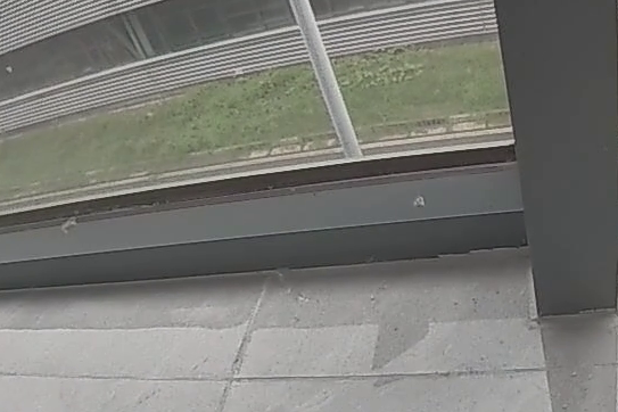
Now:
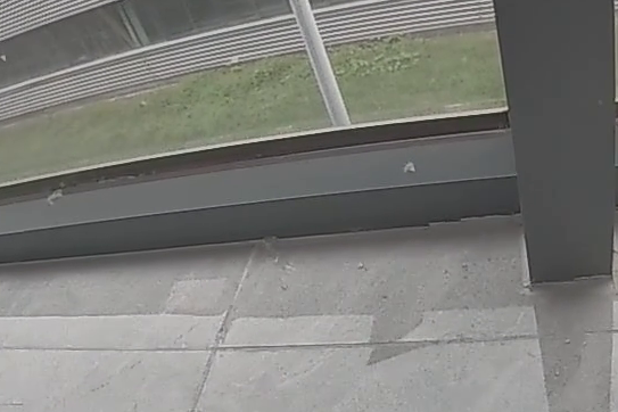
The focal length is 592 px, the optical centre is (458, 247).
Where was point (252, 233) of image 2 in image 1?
[265, 264]
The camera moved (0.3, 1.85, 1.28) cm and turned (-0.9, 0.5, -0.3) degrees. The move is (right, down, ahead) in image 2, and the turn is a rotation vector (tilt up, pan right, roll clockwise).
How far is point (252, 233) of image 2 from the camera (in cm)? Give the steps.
Match in image 1: (265, 264)
Lens distortion: too large to triangulate
Depth by eye ≈ 52.2 cm
